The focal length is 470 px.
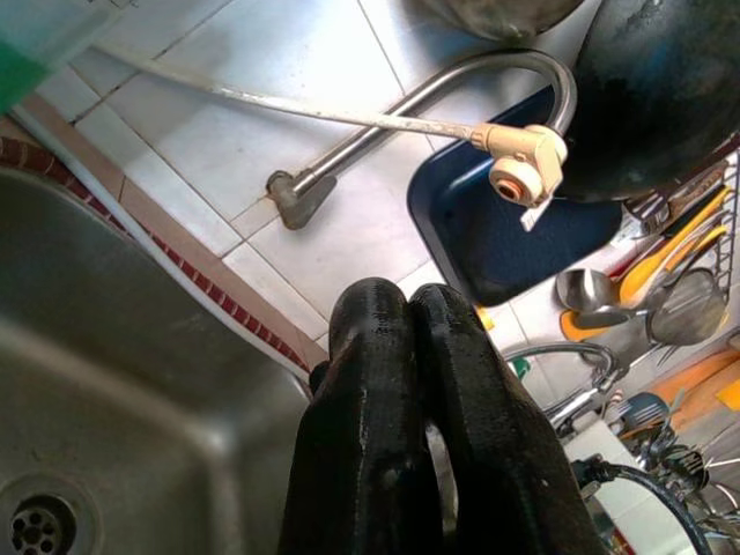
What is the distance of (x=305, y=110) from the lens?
42.7cm

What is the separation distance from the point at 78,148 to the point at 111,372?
0.213 m

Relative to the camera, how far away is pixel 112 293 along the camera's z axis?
40.8cm

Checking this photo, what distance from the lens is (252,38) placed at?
0.408 meters

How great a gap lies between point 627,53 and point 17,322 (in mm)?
556

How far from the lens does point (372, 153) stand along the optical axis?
515 millimetres

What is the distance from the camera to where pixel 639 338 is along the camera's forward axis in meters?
0.846

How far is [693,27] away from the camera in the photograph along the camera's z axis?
1.190 ft

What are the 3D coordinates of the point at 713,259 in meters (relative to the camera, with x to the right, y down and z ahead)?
(0.561, -0.039, 0.758)

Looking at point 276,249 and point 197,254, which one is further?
point 276,249

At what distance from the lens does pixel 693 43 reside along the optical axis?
1.209 ft

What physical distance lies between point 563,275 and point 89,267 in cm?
62.0

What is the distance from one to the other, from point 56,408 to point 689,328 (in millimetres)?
955

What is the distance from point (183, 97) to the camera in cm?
41.6

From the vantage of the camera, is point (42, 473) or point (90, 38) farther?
point (42, 473)

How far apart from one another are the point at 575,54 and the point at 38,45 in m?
0.433

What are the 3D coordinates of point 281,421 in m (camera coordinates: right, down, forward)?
(-0.104, 0.160, 0.538)

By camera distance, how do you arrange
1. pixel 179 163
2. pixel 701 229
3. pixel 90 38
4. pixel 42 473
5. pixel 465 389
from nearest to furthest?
1. pixel 465 389
2. pixel 90 38
3. pixel 42 473
4. pixel 179 163
5. pixel 701 229

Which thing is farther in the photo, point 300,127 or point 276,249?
point 276,249

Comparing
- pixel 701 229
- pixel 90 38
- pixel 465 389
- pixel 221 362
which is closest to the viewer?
pixel 465 389

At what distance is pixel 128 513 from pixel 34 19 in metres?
0.397

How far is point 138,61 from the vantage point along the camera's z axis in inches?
15.06

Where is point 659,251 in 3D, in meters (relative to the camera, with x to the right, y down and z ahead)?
(0.424, -0.046, 0.683)
